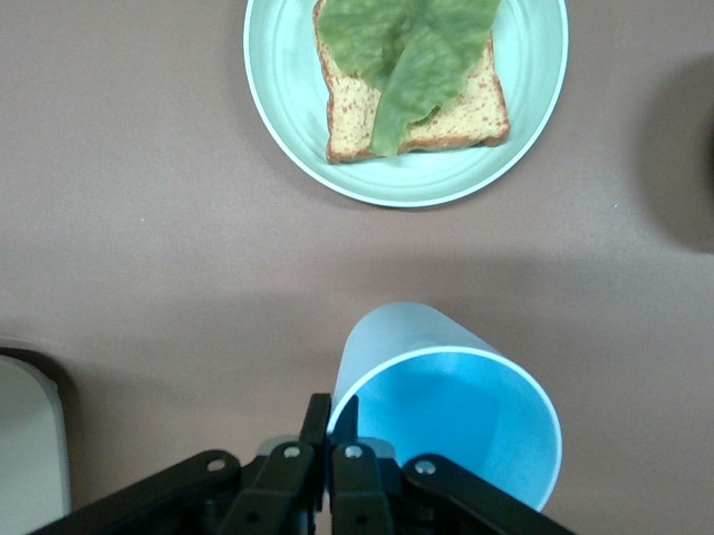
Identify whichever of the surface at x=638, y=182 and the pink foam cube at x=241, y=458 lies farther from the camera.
Pink foam cube not visible

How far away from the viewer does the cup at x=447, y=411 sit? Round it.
Approx. 22cm

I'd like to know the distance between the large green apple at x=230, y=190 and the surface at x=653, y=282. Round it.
Large green apple not visible

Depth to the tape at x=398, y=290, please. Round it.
Not in frame

